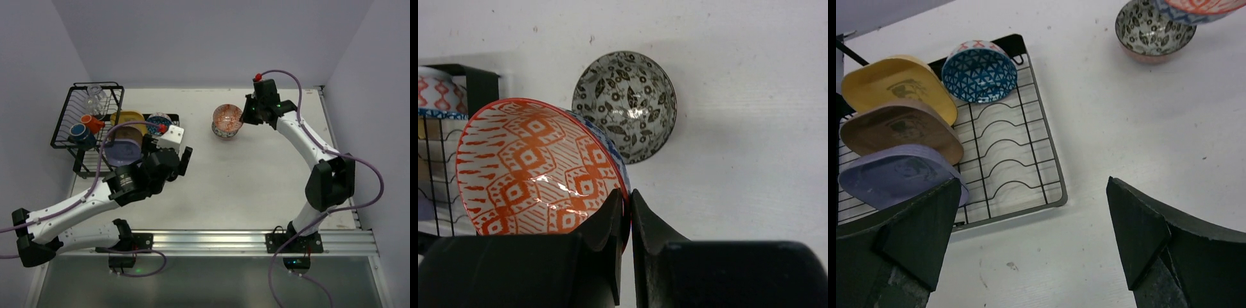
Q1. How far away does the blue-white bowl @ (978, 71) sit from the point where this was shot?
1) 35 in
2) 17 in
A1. 2

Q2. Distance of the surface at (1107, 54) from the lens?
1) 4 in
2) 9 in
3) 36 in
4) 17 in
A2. 4

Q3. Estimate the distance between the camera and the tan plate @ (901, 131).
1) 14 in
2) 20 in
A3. 1

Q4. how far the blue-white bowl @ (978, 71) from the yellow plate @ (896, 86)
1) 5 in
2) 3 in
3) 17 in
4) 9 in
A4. 1

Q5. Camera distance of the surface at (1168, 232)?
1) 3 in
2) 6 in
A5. 1

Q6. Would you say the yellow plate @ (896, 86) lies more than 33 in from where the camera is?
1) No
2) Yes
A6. 1

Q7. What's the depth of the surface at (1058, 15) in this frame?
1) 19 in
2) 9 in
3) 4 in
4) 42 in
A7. 1

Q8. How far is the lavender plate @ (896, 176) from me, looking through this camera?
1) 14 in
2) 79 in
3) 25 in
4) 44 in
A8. 1

